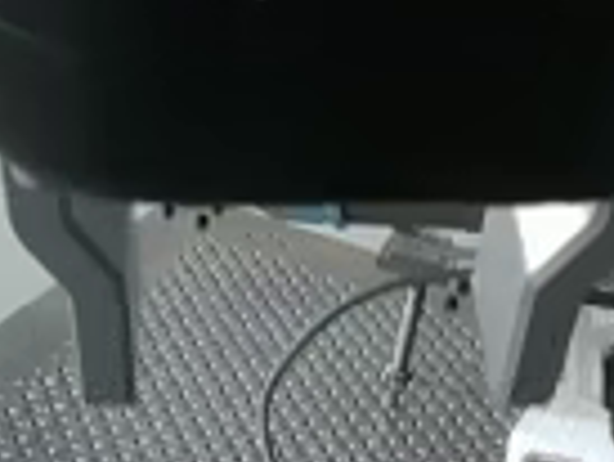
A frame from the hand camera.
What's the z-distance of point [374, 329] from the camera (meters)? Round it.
0.98 m
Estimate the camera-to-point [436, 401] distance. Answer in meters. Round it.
0.91 m
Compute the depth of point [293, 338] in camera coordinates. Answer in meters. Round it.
0.95 m
